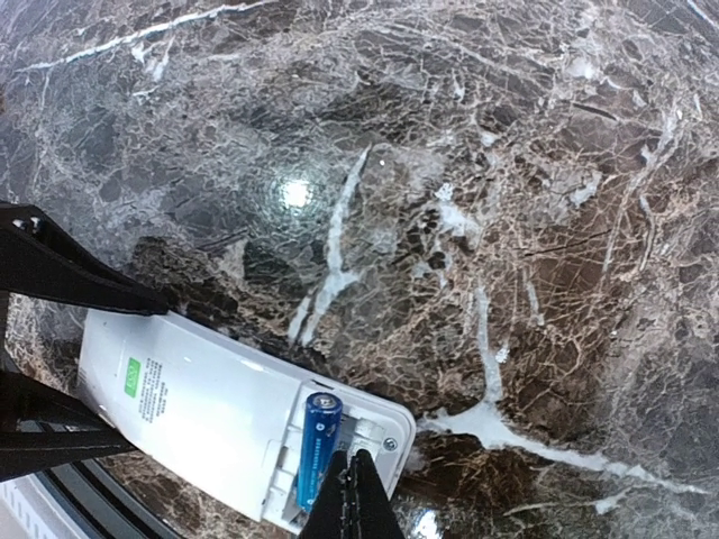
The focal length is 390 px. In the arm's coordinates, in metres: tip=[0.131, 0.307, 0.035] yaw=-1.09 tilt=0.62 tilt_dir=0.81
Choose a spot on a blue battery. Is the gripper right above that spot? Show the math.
Blue battery: pixel (322, 407)
Spot straight below the gripper: (368, 438)
Gap right in the picture ≈ -0.008 m
Gap up in the picture ≈ 0.015 m
Picture right, in the arm's axes = (cos(yaw), sin(yaw)) = (cos(-1.09), sin(-1.09)) = (0.462, -0.887)
Picture up, in the arm's axes = (-sin(yaw), cos(yaw)) = (0.887, 0.462)
Move = gap right × picture right + gap up × picture up = -0.008 × (0.462, -0.887) + 0.015 × (0.887, 0.462) = (0.010, 0.014) m
Target = tip + move = (0.131, 0.307) + (0.010, 0.014) = (0.141, 0.321) m
Distance to move = √(0.010² + 0.014²) = 0.017 m
Lined up (within 0.02 m)? 0.017 < 0.02, so yes
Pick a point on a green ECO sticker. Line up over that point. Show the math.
Green ECO sticker: pixel (133, 367)
Spot straight below the gripper: (368, 438)
Gap right in the picture ≈ -0.086 m
Gap up in the picture ≈ 0.020 m
Picture right, in the arm's axes = (cos(yaw), sin(yaw)) = (cos(-1.09), sin(-1.09)) = (0.462, -0.887)
Picture up, in the arm's axes = (-sin(yaw), cos(yaw)) = (0.887, 0.462)
Move = gap right × picture right + gap up × picture up = -0.086 × (0.462, -0.887) + 0.020 × (0.887, 0.462) = (-0.022, 0.086) m
Target = tip + move = (0.131, 0.307) + (-0.022, 0.086) = (0.109, 0.393) m
Distance to move = √((-0.022)² + 0.086²) = 0.089 m
Lined up before moving (within 0.02 m)? 0.089 ≥ 0.02, so no
